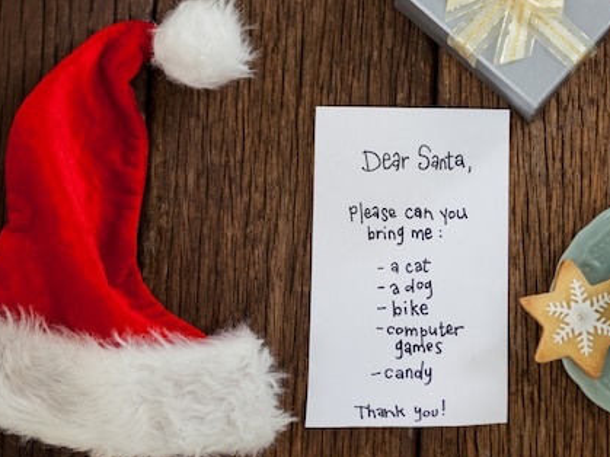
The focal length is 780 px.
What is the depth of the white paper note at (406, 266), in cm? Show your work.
Opposite edges: (410, 107), (406, 427)
True size ≈ 31.3 cm
Size in pixels = √((410 - 406)² + (427 - 107)²) = 320 px
Distance = focal length · true size / size in pixels = 780 · 31.3 / 320 = 76.3 cm
